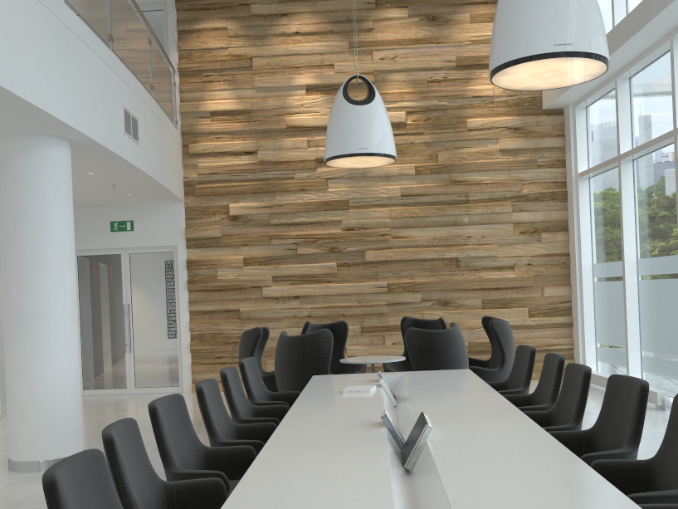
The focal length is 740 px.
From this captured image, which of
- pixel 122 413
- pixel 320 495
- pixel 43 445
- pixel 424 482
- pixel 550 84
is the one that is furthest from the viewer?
pixel 122 413

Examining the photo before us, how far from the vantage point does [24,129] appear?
6.76 m

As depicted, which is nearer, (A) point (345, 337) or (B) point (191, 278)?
(A) point (345, 337)

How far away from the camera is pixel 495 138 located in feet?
38.4

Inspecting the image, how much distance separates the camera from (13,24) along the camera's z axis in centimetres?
569

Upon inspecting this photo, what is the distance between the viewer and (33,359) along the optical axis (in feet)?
22.4

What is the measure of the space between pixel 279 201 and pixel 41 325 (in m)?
5.60

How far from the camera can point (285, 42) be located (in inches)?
476

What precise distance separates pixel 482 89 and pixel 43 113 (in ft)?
24.3

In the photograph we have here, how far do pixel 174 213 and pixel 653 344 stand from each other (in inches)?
295

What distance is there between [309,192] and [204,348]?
3.03 metres

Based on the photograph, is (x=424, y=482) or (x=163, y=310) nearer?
(x=424, y=482)

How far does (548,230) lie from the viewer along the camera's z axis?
38.0ft

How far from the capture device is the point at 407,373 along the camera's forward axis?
270 inches

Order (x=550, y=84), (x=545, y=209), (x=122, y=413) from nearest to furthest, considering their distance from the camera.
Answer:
(x=550, y=84), (x=122, y=413), (x=545, y=209)

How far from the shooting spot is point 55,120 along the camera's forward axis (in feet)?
21.3

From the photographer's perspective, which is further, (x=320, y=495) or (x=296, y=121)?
(x=296, y=121)

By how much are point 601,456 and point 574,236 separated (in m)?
8.01

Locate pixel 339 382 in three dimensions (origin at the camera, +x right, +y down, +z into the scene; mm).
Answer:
(7, 1118, 6395)

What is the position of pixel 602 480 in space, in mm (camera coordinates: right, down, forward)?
(1041, 893, 2833)

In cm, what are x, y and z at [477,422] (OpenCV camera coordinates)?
(80, 97, 420)

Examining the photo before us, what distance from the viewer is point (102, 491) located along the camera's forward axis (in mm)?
2761

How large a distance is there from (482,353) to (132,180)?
5.87 m
